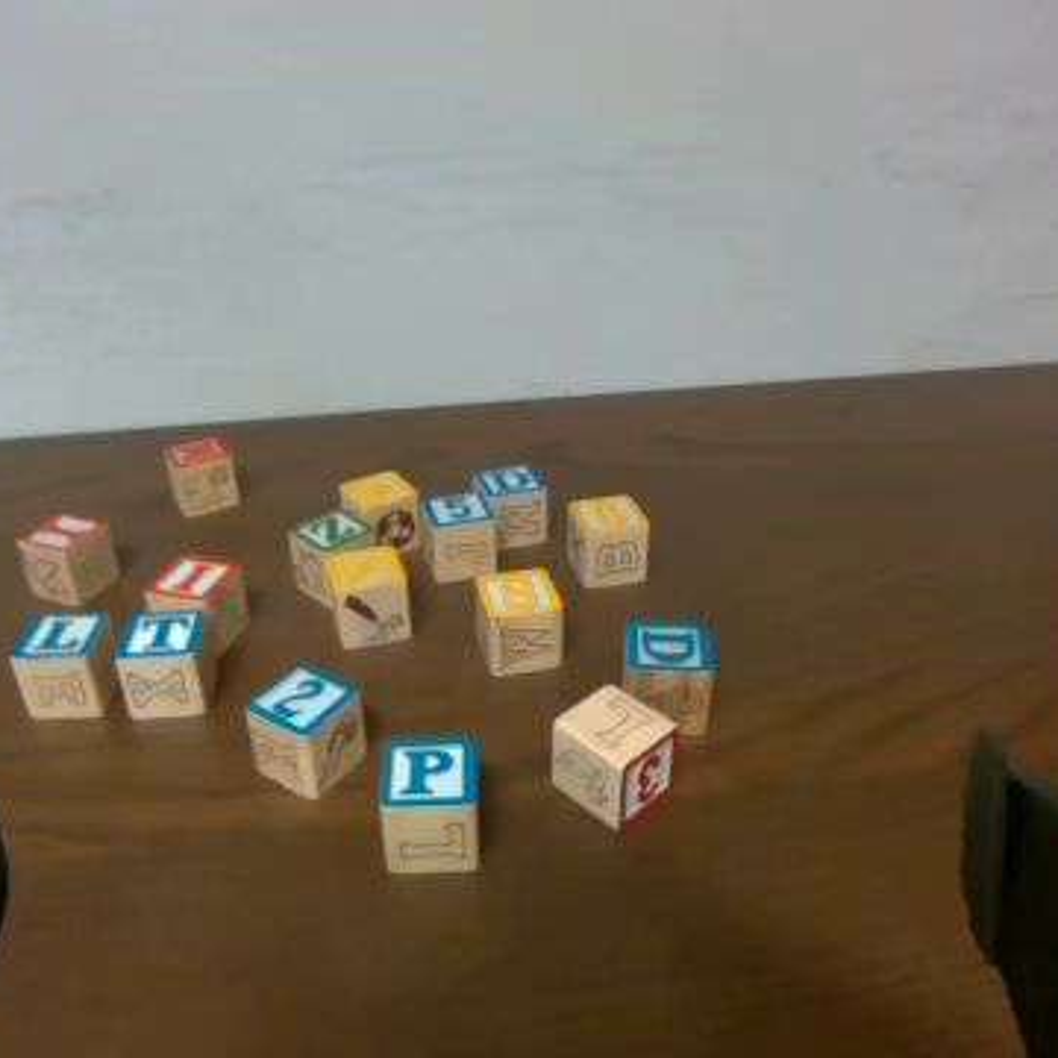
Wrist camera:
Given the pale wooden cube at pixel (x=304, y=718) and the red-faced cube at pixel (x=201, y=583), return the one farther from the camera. the red-faced cube
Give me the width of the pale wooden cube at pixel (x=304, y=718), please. 0.044 metres
